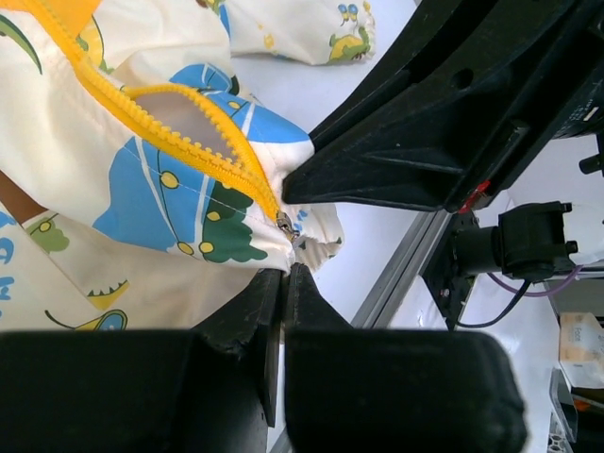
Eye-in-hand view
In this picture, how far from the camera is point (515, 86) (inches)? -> Approximately 5.5 inches
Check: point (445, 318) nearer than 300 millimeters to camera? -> Nope
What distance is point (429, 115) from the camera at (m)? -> Approximately 0.148 meters
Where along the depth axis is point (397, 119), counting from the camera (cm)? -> Approximately 14.2 centimeters
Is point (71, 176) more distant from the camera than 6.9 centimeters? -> Yep
